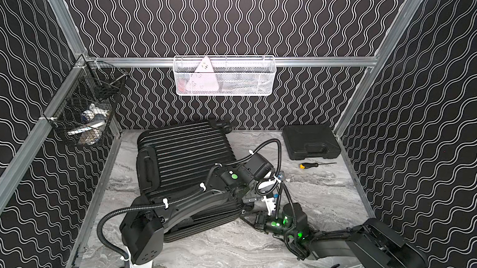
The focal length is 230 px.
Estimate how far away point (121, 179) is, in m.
1.040
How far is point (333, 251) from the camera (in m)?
0.587
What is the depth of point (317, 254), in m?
0.637
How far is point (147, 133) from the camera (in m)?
0.927
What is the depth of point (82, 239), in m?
0.910
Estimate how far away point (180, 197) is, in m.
0.503
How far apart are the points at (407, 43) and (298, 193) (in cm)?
67.0
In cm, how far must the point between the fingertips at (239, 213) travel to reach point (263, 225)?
10.8
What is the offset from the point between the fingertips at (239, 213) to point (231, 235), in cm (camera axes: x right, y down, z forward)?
-2.7, 9.5, 5.2
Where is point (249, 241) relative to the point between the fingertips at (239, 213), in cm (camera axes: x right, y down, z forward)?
4.2, 11.5, 3.7
